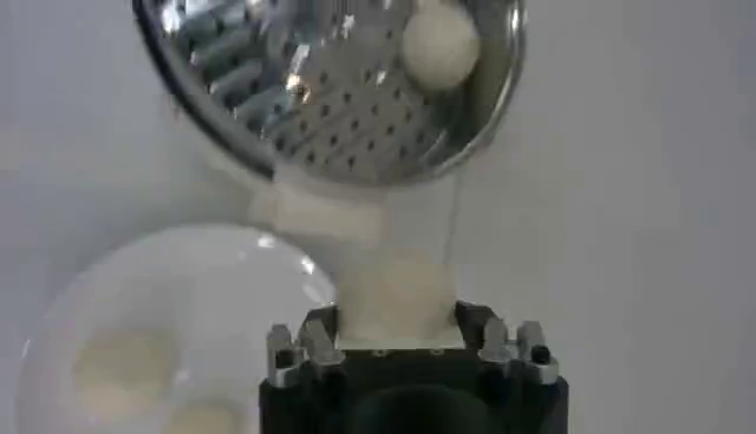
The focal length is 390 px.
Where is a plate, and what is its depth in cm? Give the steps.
Location: (203, 282)
Edge pixels: (174, 229), (174, 407)
Size in the image = 407 − 229 = 178 px
Real size ≈ 18.3 cm
Distance from the camera = focal length × real size / size in the image = 390 × 18.3 / 178 = 40.1 cm
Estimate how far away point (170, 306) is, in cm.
38.7
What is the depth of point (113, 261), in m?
0.352
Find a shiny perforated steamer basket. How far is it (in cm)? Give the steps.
Location: (281, 70)
Edge pixels: (171, 93), (512, 93)
Size in the image = 512 − 171 = 341 px
Real size ≈ 26.1 cm
Distance from the camera = focal length × real size / size in the image = 390 × 26.1 / 341 = 29.9 cm
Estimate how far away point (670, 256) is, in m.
0.782
